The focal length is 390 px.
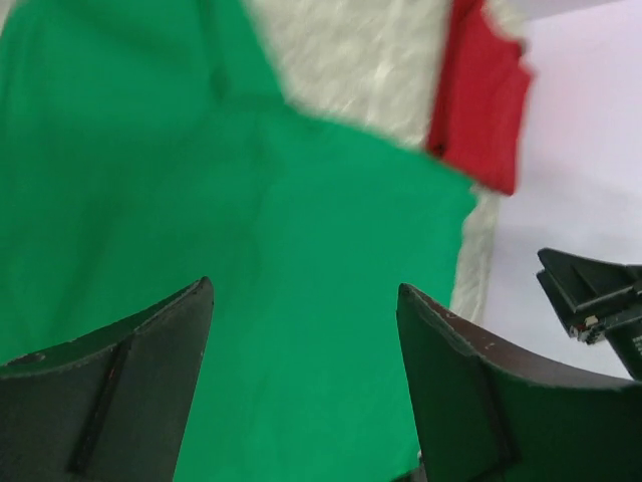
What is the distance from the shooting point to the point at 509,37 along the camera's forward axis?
23.14 inches

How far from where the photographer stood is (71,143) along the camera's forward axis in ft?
0.752

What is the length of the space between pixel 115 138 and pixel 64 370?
215 millimetres

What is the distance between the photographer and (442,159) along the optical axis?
49.2cm

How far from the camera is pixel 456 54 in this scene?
0.480 metres

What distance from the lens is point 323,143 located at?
0.370 m

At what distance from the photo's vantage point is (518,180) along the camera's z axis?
66.6cm

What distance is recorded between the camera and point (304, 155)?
354 mm

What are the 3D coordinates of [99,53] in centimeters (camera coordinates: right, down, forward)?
(-13.0, -11.2, 22.9)

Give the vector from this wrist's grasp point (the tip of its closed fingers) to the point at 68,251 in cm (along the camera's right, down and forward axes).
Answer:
(-14.5, -1.3, 8.4)

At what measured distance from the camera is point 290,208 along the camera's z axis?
13.84 inches

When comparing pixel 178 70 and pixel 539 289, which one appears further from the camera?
pixel 539 289

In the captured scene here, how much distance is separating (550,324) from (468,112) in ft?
1.337

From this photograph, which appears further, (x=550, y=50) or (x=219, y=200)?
(x=550, y=50)

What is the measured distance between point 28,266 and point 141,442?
181mm

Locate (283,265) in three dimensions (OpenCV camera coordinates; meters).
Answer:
(-0.033, 0.020, 0.363)

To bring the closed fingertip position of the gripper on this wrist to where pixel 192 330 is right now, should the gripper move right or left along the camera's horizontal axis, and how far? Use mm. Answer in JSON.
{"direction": "left", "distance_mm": 35}

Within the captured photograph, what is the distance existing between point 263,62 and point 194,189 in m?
0.117

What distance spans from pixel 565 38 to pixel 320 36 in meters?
0.512

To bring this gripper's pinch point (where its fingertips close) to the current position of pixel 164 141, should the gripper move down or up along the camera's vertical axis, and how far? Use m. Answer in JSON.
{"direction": "up", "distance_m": 0.086}

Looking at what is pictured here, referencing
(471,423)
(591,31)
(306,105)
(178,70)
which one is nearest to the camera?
(471,423)

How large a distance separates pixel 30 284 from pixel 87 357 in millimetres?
188

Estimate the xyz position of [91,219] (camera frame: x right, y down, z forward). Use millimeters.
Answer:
(-141, -15, 241)

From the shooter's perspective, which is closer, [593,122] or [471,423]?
[471,423]

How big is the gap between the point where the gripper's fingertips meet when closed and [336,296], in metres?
0.280

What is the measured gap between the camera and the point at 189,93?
0.878 feet

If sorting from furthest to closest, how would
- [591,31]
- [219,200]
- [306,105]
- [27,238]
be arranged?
[591,31], [306,105], [219,200], [27,238]
